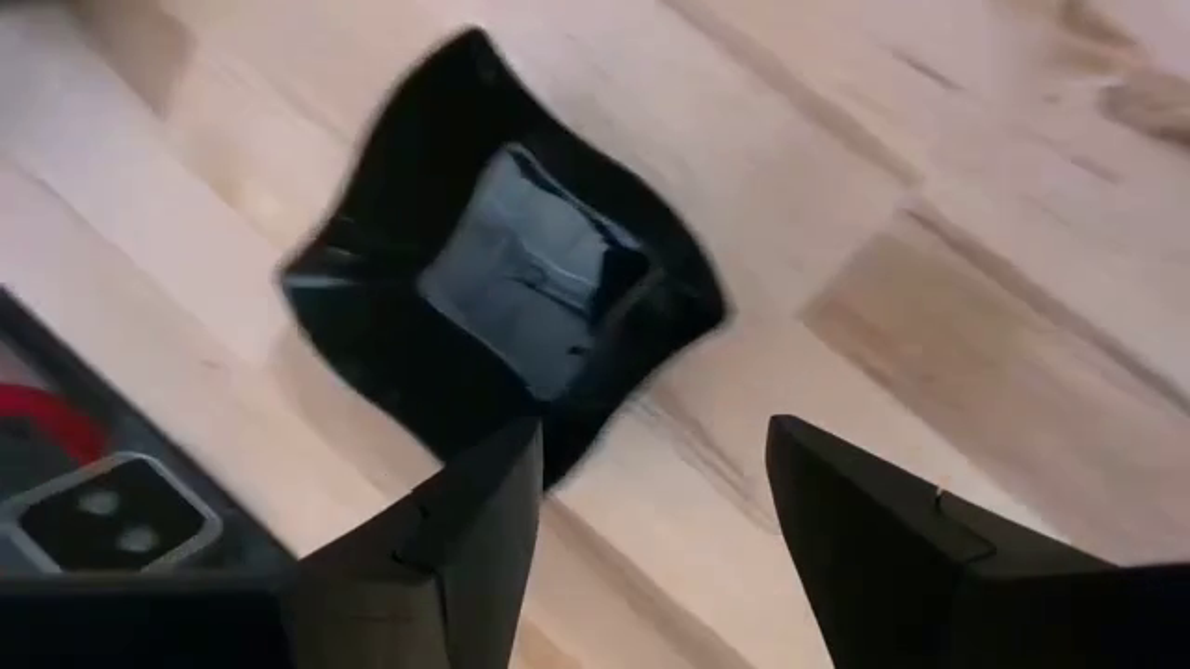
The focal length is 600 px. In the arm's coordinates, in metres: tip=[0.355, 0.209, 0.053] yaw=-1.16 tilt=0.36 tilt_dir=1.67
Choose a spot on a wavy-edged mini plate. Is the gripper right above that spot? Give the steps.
Wavy-edged mini plate: pixel (504, 300)
Spot straight below the gripper: (717, 353)
Offset right in the image ≈ -0.059 m
Offset up in the image ≈ 0.012 m
Image right, in the arm's axes = (cos(yaw), sin(yaw)) = (cos(-1.16), sin(-1.16)) = (0.399, -0.917)
Image up, in the arm's axes = (-sin(yaw), cos(yaw)) = (0.917, 0.399)
Move = offset right · image right + offset up · image up = -0.059 · (0.399, -0.917) + 0.012 · (0.917, 0.399) = (-0.013, 0.059) m
Target = tip + move = (0.355, 0.209) + (-0.013, 0.059) = (0.342, 0.268) m
Length of the move = √((-0.013)² + 0.059²) = 0.060 m
Lined up (within 0.02 m)? 0.060 ≥ 0.02, so no
